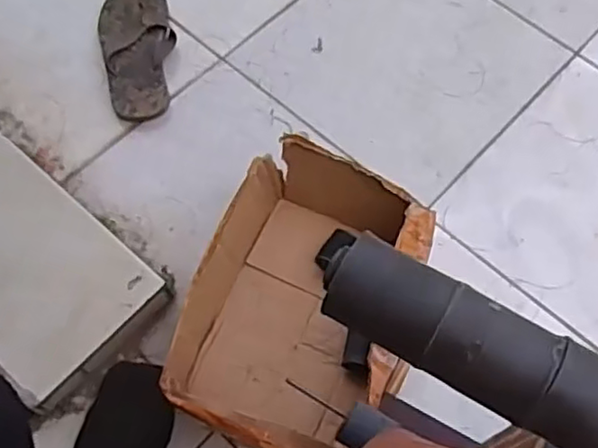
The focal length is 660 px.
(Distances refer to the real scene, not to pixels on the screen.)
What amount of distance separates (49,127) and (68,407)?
41.0 cm

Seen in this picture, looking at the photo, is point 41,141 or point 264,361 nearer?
point 264,361

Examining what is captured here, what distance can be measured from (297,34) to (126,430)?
2.095 ft

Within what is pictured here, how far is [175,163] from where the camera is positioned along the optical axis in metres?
0.964

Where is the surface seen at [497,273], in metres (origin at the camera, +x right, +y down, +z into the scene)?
(0.265, 0.067, 0.879)

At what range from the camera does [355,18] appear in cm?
105.9

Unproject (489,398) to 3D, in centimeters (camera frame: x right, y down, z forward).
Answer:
(7.8, 7.2, 27.0)

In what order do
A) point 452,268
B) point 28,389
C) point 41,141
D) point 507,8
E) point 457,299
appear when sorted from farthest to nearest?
point 507,8 → point 41,141 → point 452,268 → point 28,389 → point 457,299

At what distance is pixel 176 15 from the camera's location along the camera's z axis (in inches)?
41.38

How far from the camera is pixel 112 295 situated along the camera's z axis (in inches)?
32.08

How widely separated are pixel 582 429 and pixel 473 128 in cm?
76.4

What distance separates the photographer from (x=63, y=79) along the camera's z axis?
1.023 metres

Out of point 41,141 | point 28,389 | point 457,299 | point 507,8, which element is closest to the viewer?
point 457,299

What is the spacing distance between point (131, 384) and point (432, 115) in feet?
1.840

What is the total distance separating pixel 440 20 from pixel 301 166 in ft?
1.265

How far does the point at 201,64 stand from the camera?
102.2cm

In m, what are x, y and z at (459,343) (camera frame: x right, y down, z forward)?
(0.067, 0.049, 0.272)

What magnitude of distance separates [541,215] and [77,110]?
0.689 meters

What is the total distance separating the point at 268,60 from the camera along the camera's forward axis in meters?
1.035

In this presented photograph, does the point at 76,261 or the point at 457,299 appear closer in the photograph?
the point at 457,299

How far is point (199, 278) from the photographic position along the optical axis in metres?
0.779

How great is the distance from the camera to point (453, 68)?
1.011 meters

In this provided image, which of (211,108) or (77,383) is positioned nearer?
(77,383)
